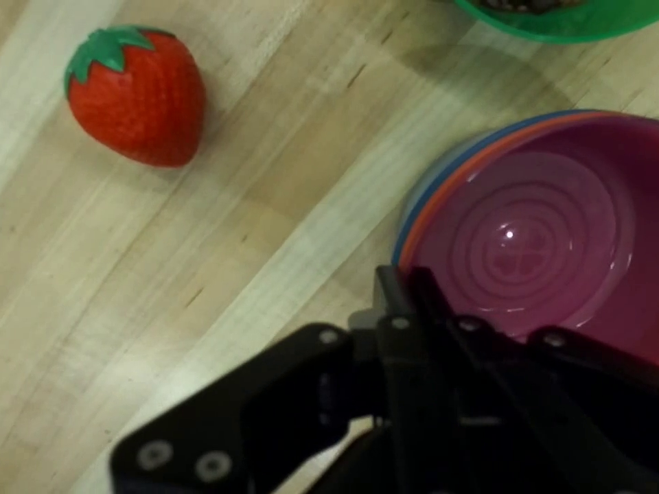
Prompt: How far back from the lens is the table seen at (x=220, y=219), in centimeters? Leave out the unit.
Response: 22

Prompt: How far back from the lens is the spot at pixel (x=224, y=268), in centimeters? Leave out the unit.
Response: 23

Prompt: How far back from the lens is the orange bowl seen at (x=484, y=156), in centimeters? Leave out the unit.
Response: 16

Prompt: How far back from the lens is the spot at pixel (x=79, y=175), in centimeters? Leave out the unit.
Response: 21

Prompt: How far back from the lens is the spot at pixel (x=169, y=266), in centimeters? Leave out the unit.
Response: 22

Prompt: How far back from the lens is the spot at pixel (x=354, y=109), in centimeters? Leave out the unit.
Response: 21

